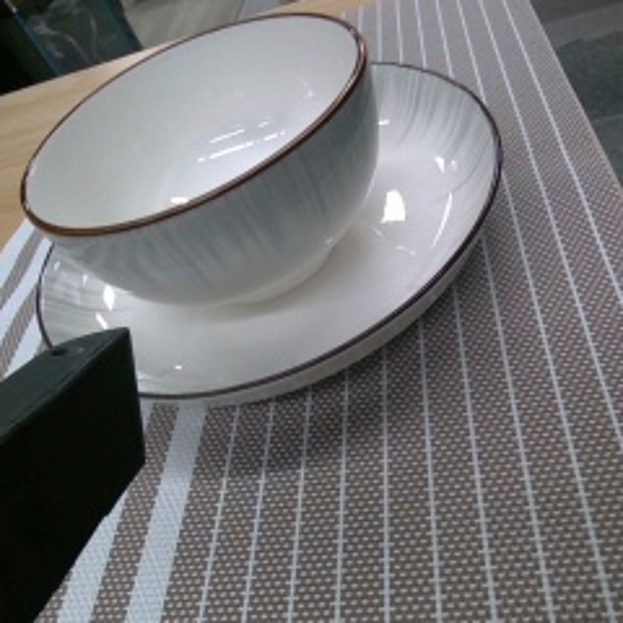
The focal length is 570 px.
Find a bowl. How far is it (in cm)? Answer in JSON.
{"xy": [198, 175], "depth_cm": 23.4}
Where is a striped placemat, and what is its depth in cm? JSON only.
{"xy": [463, 486], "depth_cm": 15.3}
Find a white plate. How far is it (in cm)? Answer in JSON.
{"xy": [232, 354], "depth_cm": 19.9}
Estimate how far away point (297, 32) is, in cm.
20.5
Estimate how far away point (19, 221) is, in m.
0.332
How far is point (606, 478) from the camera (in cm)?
14.4
